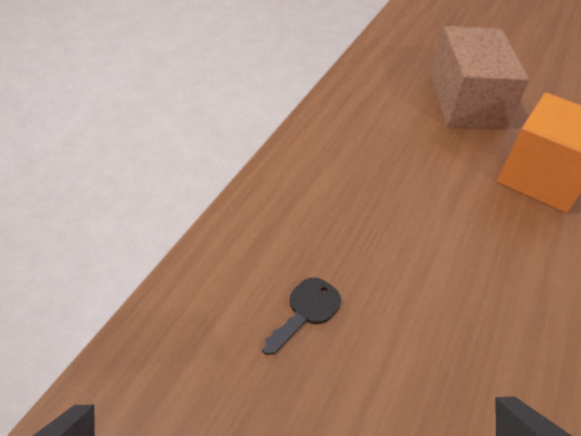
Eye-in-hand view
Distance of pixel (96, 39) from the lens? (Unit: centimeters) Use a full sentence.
Pixel (96, 39) sits 222.3 centimeters from the camera.
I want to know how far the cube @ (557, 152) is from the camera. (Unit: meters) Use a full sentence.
The cube @ (557, 152) lies at roughly 0.311 meters from the camera.
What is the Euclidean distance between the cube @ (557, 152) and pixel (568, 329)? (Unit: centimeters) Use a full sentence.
In the real scene, the cube @ (557, 152) and pixel (568, 329) are separated by 10.9 centimeters, point to point.
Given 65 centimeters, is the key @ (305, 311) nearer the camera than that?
yes
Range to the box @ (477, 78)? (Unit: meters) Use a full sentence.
From the lens, the box @ (477, 78) is about 0.358 meters away.
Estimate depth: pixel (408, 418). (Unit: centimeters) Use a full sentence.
Pixel (408, 418) has a depth from the camera of 24.1 centimeters.
